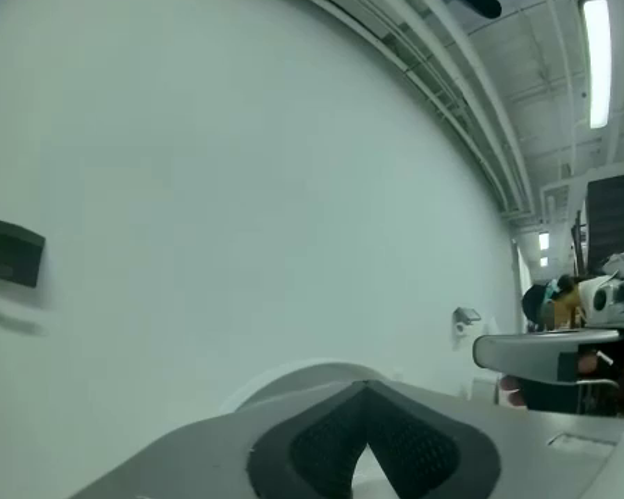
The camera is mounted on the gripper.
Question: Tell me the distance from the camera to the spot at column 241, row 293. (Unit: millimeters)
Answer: approximately 461mm

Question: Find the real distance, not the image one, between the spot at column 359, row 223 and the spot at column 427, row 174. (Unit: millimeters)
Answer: approximately 704mm

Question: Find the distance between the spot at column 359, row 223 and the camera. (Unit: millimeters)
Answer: approximately 690mm

